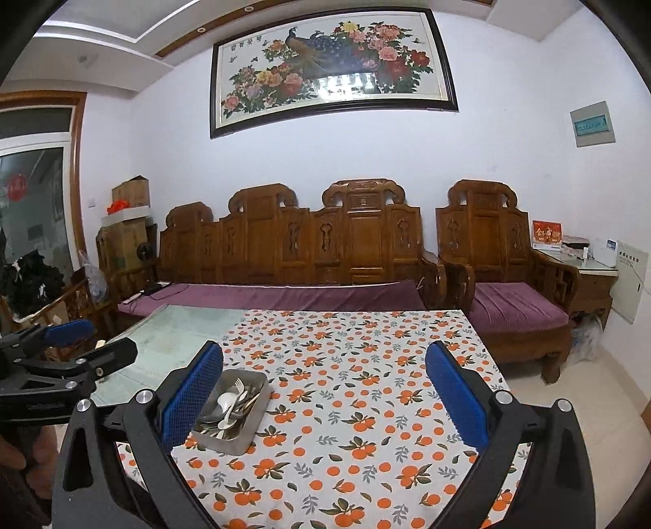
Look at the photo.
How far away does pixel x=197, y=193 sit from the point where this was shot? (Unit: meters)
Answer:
1.767 m
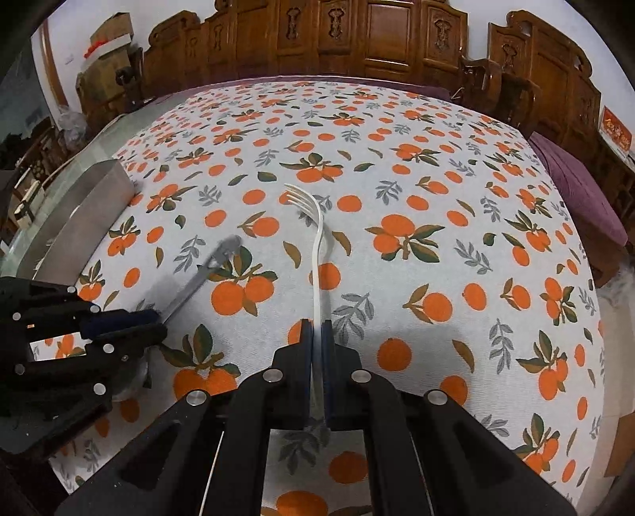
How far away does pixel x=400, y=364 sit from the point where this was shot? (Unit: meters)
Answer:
0.128 m
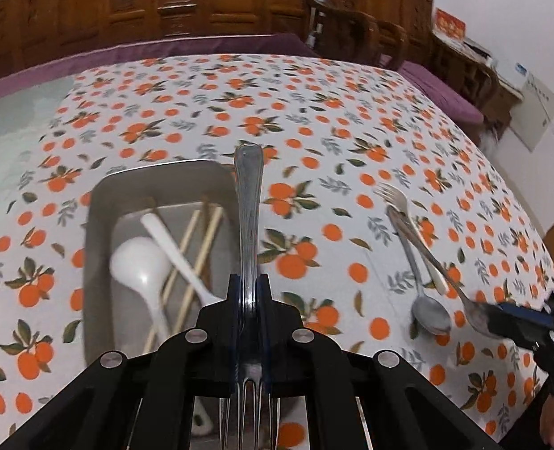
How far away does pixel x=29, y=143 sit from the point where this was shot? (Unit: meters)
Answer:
0.280 m
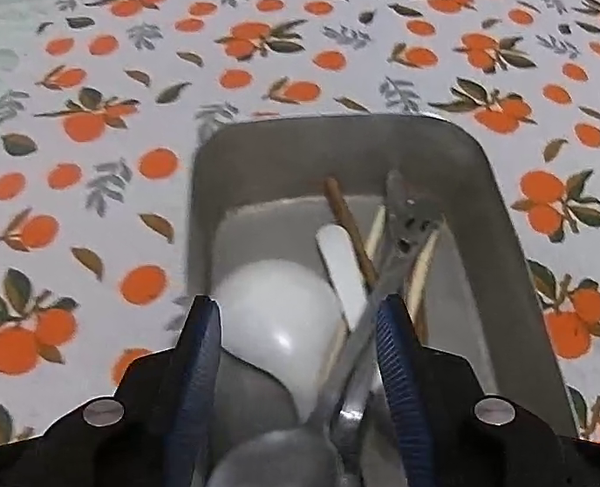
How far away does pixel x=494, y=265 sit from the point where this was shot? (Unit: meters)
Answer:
0.212 m
